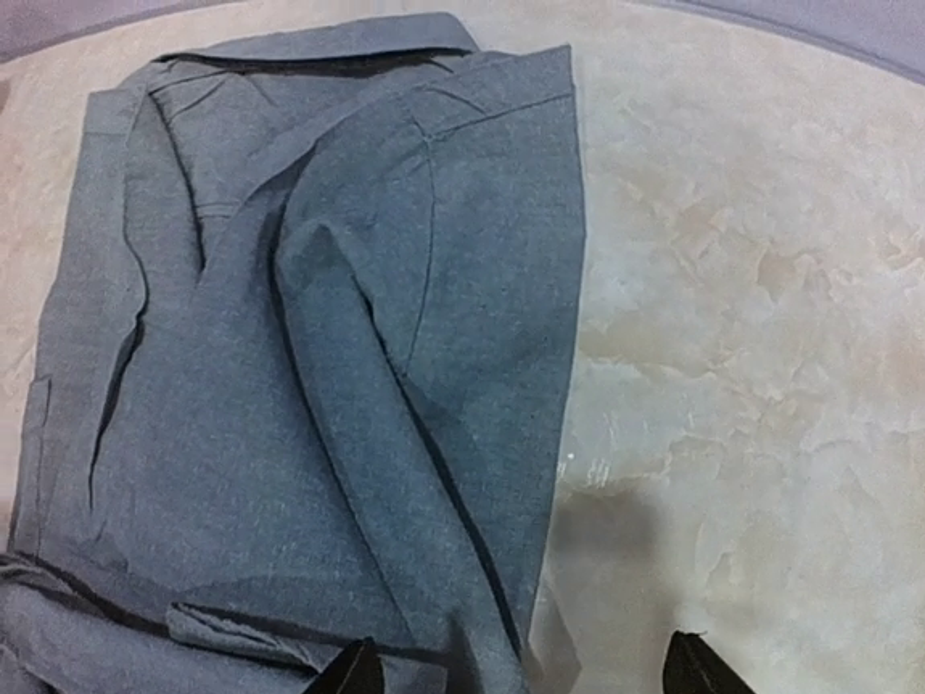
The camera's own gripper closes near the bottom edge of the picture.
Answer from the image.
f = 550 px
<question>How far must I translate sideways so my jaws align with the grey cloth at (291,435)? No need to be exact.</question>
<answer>left 7 cm</answer>
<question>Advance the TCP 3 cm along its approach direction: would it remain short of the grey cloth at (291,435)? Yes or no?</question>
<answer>yes</answer>
